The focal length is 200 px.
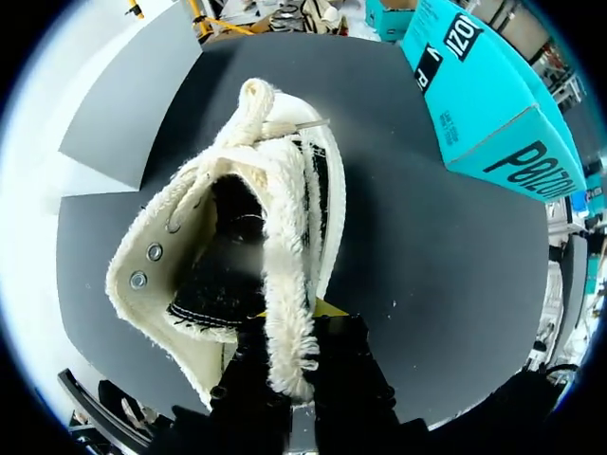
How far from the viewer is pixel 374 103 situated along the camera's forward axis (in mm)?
211

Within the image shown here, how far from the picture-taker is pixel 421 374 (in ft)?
0.530

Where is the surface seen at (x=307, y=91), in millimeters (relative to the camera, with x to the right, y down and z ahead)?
(4, -169, 213)

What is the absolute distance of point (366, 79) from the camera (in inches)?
8.60

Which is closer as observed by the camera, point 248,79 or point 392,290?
point 392,290

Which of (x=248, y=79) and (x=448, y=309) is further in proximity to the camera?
(x=248, y=79)

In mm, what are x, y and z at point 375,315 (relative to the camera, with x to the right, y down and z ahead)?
(69, 89, 175)

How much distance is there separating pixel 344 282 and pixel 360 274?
0.018 meters

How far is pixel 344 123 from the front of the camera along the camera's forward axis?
0.205m

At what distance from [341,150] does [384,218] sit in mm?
84

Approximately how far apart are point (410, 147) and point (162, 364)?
0.414m

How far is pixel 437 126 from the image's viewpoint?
197mm

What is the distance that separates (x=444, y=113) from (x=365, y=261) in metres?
0.211

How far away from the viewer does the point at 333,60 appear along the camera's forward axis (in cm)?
22.5

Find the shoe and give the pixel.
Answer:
[238, 246]

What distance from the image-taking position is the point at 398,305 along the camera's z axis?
0.176 m

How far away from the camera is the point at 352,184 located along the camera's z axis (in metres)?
0.194
